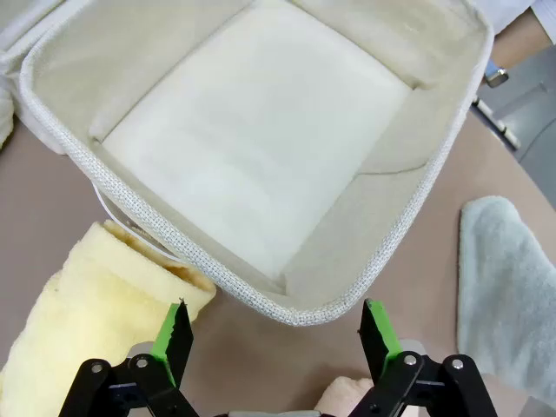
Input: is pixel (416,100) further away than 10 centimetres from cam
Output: Yes.
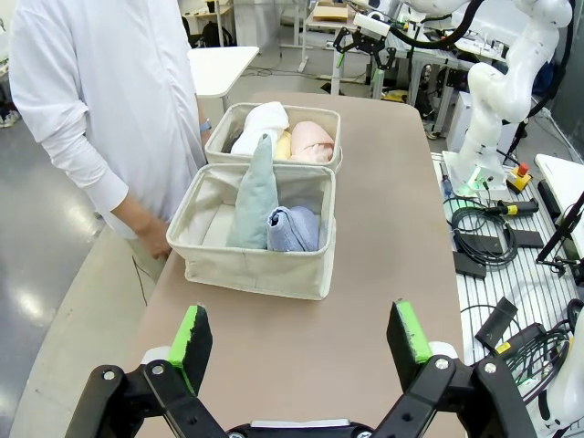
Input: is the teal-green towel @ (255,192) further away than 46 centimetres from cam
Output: Yes.
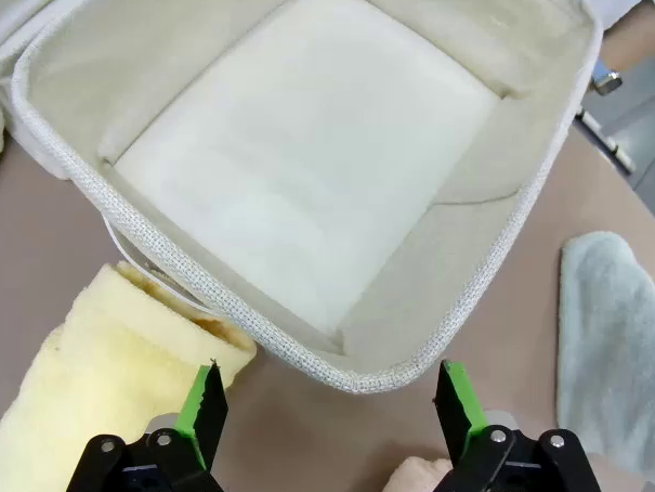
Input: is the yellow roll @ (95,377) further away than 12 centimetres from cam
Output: Yes.
